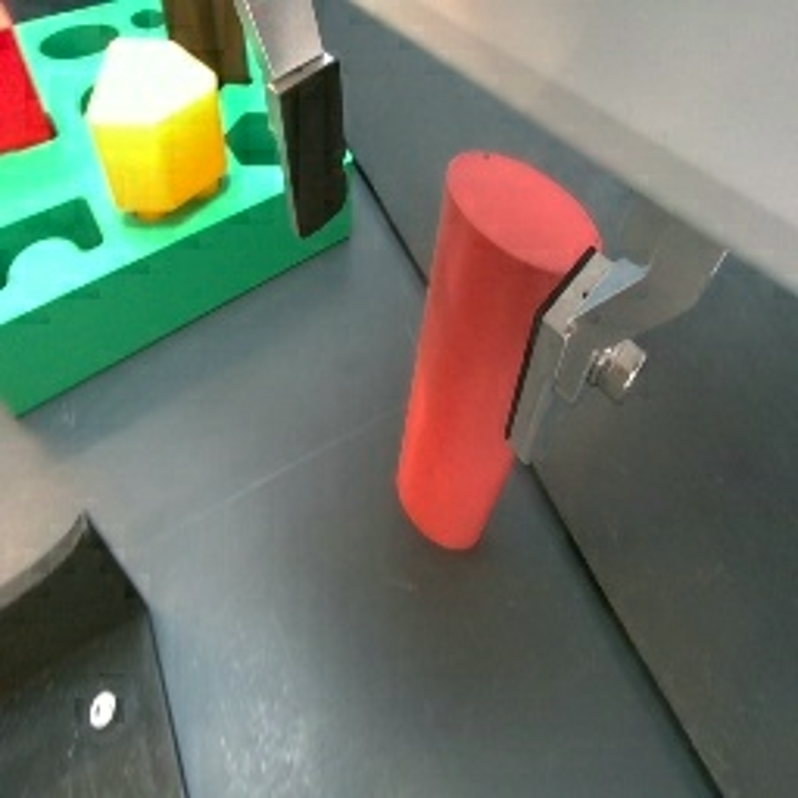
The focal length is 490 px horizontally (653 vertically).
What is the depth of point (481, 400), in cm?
18.2
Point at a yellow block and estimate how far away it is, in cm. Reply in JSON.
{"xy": [154, 116], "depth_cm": 24.0}
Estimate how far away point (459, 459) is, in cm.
21.0
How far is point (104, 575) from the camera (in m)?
0.19
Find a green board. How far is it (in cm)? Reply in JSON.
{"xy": [85, 285], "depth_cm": 25.4}
